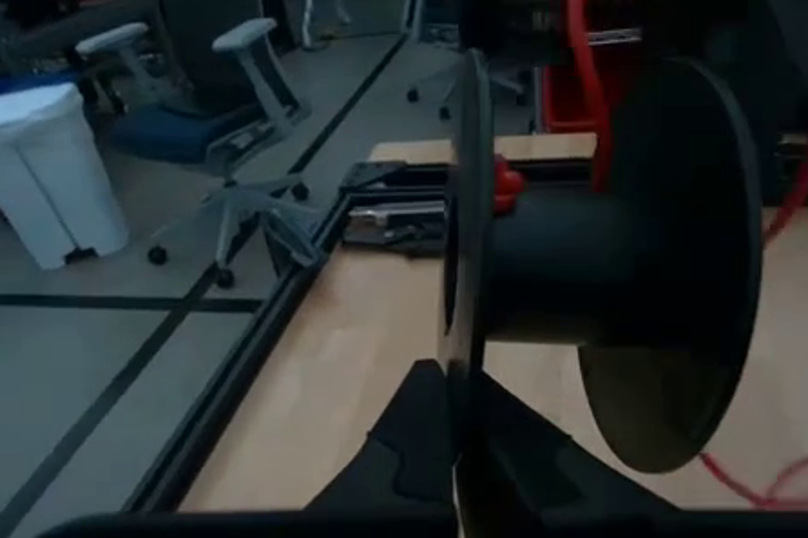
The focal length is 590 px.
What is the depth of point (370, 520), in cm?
3.6
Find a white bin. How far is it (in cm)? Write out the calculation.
Location: (20, 133)
Edges: (4, 95), (63, 261)
Size in the image = sqrt((63 - 4)^2 + (261 - 95)^2) = 176 px
Actual size ≈ 61.8 cm
Depth = focal length * actual size / size in the image = 590 * 61.8 / 176 = 207.2 cm
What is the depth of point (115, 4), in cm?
299.3
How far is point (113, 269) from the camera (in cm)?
217.5
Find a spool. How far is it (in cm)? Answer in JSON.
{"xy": [615, 274], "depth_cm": 10.3}
